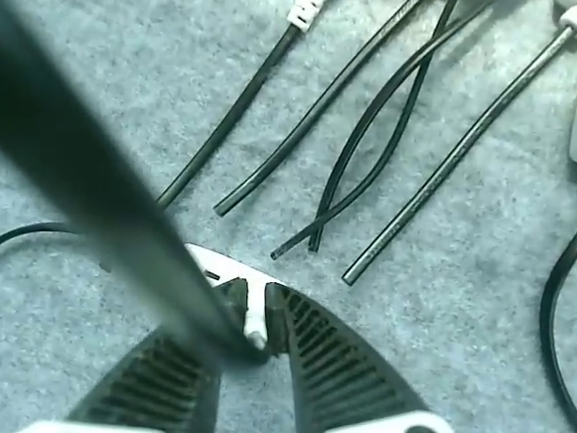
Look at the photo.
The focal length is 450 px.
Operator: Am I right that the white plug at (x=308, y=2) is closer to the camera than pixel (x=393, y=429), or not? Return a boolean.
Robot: False
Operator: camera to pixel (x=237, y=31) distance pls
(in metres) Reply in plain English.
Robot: The depth is 0.193 metres.
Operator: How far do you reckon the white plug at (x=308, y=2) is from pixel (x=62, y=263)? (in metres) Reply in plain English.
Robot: 0.155 metres
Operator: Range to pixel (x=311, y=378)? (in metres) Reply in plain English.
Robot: The depth is 0.093 metres.
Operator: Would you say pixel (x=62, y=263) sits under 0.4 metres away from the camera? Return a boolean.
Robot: True
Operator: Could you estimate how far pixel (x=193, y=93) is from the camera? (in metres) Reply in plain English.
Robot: Depth: 0.195 metres.
